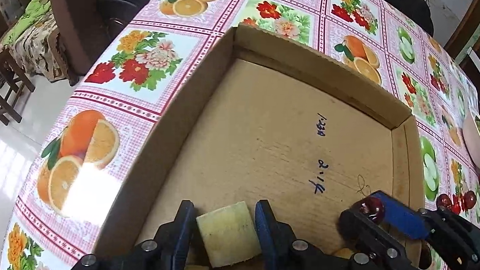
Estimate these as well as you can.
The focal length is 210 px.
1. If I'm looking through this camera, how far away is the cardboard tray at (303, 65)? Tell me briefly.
I'd estimate 6.8 inches.
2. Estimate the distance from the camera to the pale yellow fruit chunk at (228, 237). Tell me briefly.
The depth is 3.9 inches.
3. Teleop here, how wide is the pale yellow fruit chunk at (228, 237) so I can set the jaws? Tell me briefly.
I'd put it at 1.1 inches.
